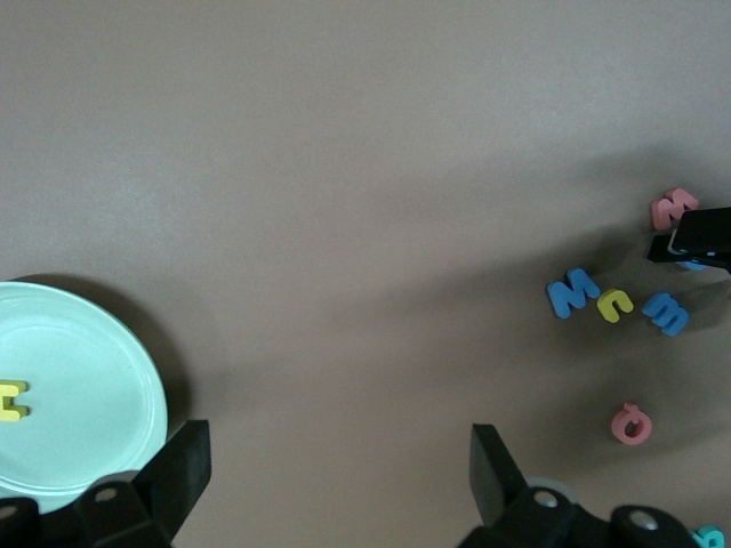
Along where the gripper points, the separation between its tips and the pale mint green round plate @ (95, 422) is 178 millimetres.
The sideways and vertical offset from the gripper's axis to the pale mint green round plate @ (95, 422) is 207 millimetres to the left and 68 millimetres down.
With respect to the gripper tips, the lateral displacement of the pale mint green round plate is 207 millimetres to the left.
